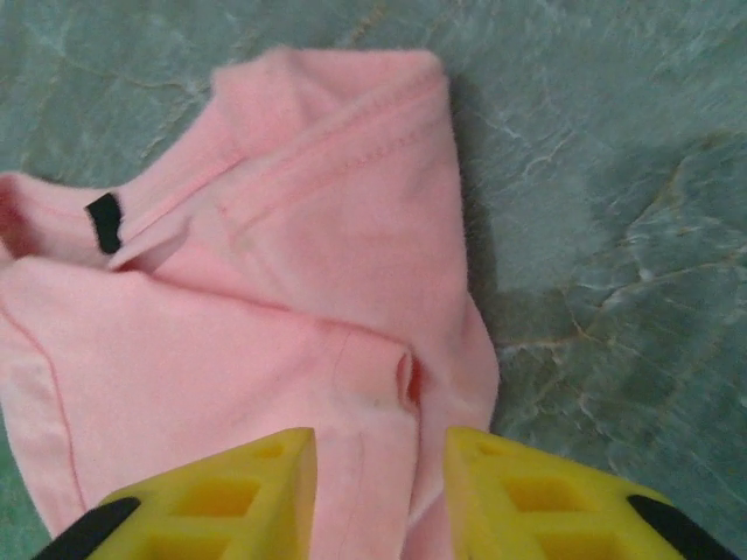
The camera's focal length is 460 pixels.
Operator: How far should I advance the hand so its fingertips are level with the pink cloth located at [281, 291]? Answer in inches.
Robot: About 0.9 in
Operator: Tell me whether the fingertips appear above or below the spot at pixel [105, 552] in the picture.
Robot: Above
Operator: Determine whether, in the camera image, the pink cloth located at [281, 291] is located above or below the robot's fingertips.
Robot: Above
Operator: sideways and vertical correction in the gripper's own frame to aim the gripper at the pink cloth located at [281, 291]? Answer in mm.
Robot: Left: 22 mm and up: 24 mm
